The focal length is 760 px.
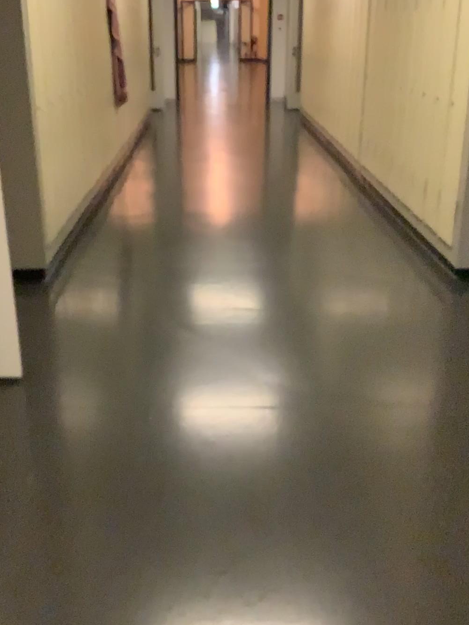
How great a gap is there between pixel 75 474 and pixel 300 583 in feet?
2.85

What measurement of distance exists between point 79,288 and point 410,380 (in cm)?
195

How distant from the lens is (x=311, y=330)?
3.67m

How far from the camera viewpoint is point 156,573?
206 cm

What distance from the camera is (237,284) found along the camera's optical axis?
430 cm

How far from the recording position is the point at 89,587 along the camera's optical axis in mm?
1997

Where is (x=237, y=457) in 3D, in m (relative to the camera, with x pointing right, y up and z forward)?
(0.01, -0.50, 2.62)

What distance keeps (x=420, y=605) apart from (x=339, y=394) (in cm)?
117

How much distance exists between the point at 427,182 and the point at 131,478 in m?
3.09

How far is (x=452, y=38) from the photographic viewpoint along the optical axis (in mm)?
4375

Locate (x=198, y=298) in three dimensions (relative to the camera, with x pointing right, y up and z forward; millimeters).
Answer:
(-194, 74, 4085)

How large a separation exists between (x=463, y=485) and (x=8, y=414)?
166cm

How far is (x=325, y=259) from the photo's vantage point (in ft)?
15.6

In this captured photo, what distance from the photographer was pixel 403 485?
97.2 inches

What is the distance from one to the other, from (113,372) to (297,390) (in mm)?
785

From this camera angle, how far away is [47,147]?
4359mm

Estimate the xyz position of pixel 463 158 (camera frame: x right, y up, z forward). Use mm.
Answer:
(1244, 843, 4186)

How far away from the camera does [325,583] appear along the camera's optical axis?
203 cm
